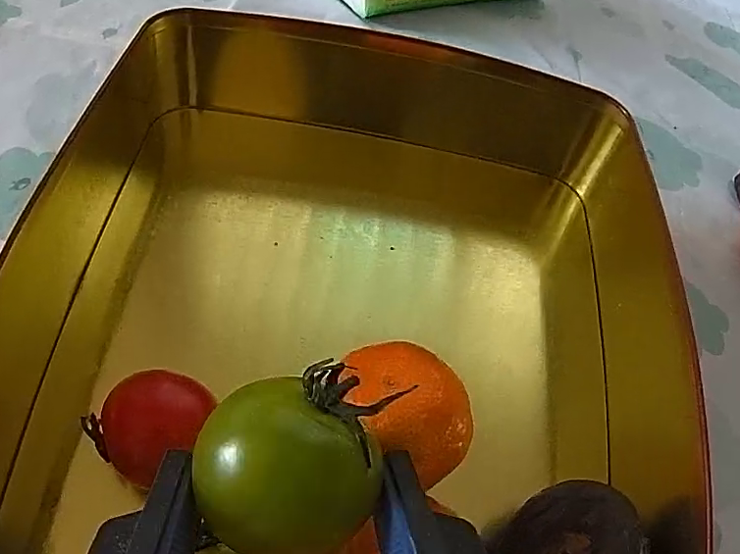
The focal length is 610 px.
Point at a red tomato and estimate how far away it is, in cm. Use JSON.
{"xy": [156, 427], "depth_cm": 14.1}
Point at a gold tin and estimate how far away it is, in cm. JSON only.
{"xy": [195, 69], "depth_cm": 20.9}
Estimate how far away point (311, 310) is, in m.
0.190
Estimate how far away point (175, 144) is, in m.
0.221
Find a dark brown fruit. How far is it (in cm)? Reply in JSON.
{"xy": [573, 544], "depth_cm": 12.8}
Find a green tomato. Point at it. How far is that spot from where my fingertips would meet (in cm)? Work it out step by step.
Where the fingertips would meet: pixel (287, 470), depth ≈ 13.1 cm
Green tomato: pixel (286, 471), depth ≈ 9.8 cm
Forward = object depth - fingertip depth = 9.8 - 13.1 = -3.3 cm
Right of the fingertips ≈ 0.0 cm
Down from the fingertips ≈ -0.9 cm
Distance = √(forward² + right² + down²) = √((-3.3)² + 0.0² + (-0.9)²) = 3.4 cm
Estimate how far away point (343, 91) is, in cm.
21.1
